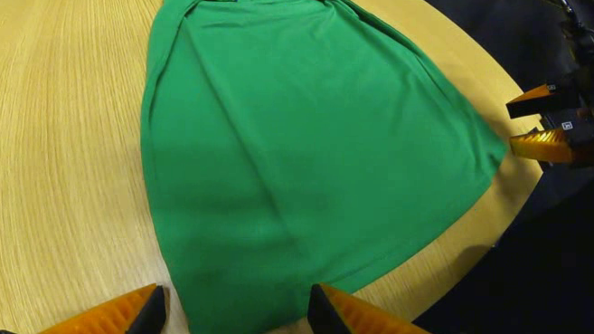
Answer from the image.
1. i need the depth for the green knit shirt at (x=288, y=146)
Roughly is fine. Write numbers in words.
two hundred seven millimetres
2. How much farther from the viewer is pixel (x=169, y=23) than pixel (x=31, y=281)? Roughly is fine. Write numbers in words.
one hundred twenty-nine millimetres
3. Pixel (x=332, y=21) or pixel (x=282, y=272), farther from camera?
pixel (x=332, y=21)
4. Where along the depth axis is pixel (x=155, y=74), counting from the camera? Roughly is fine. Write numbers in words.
two hundred one millimetres
